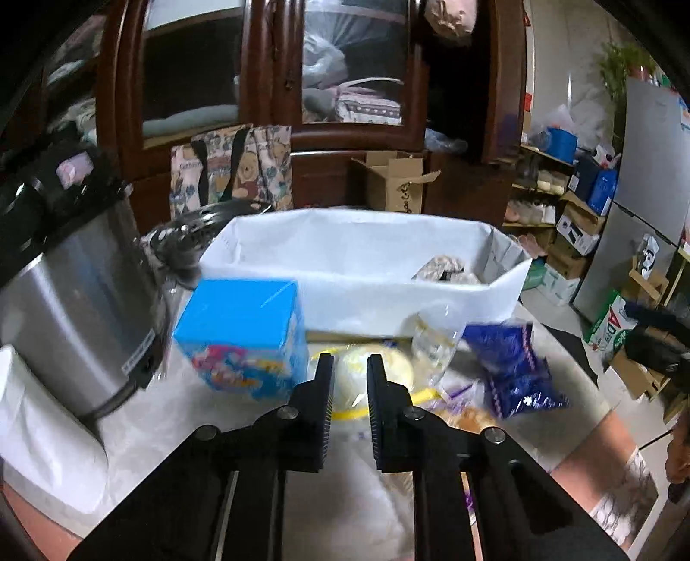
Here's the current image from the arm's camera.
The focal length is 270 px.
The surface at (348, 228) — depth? 31.7 cm
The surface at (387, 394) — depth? 9.1 cm
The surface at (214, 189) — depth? 43.6 cm
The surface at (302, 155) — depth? 55.3 cm
